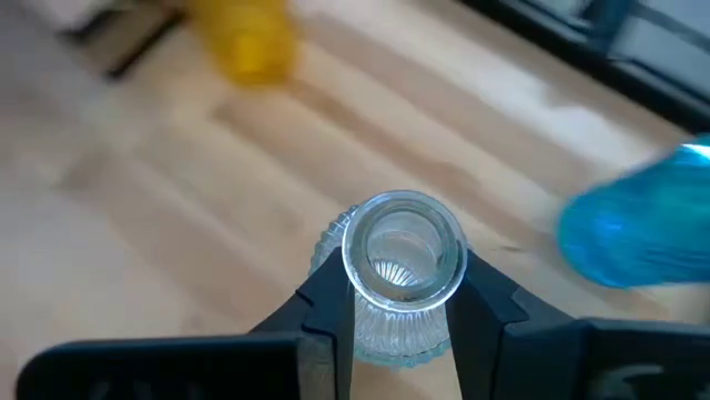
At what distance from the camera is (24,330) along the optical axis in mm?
194

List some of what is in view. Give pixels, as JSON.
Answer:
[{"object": "ribbed clear vase", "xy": [402, 267]}]

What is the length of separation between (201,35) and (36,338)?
0.211 meters

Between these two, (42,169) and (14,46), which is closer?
(42,169)

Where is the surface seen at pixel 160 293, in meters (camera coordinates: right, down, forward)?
(-0.115, 0.053, 0.204)

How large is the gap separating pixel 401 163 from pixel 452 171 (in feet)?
0.111

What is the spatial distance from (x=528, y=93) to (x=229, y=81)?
0.210m

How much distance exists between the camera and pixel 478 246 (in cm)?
22.2

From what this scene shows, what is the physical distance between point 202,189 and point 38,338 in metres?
0.116

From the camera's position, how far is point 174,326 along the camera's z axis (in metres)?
0.199

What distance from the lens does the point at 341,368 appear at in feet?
0.230

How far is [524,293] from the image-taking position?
72 millimetres

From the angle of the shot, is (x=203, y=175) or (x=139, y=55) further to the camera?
(x=139, y=55)

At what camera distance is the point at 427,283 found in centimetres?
8.7

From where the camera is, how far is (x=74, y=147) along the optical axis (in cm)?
22.6

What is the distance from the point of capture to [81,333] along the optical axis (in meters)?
0.195

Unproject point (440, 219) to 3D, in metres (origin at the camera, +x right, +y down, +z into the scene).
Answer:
(0.019, 0.005, 0.088)
